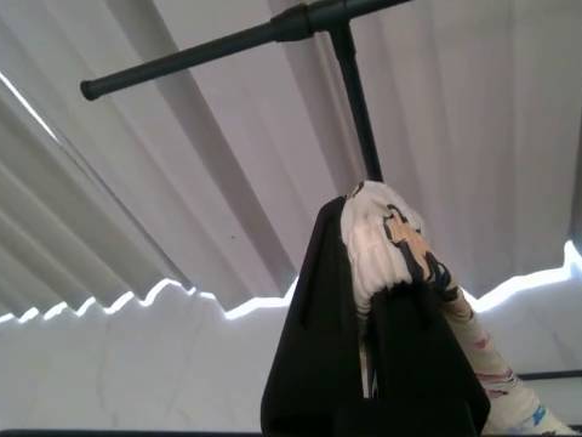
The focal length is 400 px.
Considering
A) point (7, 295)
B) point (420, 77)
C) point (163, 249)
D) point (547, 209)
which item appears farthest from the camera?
point (7, 295)

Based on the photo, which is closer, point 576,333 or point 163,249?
point 576,333

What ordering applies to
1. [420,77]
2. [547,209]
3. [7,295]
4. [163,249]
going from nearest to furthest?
1. [420,77]
2. [547,209]
3. [163,249]
4. [7,295]

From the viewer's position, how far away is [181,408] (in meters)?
1.396

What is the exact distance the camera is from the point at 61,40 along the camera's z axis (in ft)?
3.073

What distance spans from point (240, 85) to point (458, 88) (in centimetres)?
51.1

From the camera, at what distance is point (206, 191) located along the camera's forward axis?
1.217m

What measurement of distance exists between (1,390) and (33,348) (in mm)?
184

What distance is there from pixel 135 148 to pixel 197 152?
177mm

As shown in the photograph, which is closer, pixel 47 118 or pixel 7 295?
pixel 47 118

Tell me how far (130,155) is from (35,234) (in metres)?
0.688

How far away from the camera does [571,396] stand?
1.002 meters

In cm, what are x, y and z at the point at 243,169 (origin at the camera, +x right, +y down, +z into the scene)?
(-13.6, -14.1, 115.1)

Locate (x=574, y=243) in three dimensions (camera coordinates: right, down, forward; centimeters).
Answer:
(88.7, 7.8, 117.5)

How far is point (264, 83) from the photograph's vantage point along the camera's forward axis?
0.946 m

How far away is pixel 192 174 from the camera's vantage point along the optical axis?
1.177 meters

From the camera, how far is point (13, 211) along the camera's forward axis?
1.463 meters

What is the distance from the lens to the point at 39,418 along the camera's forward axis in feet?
5.146

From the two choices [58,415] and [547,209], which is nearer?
[547,209]

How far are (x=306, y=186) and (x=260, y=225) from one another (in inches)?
9.92

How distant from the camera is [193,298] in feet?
5.609

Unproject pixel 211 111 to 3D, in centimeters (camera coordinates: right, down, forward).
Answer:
(-20.6, -28.1, 104.9)

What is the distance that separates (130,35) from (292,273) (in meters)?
0.914
